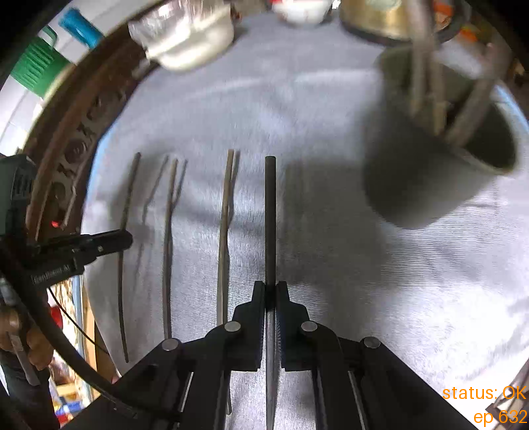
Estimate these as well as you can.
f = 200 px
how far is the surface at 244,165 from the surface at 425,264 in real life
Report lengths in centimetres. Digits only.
17.4
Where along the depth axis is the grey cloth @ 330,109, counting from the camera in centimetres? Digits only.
16.5
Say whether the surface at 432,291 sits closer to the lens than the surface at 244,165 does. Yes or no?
yes
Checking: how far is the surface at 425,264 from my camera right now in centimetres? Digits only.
11.6
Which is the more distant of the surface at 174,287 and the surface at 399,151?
surface at 174,287
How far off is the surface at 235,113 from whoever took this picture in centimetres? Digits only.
19.8
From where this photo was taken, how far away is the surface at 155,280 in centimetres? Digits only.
18.3
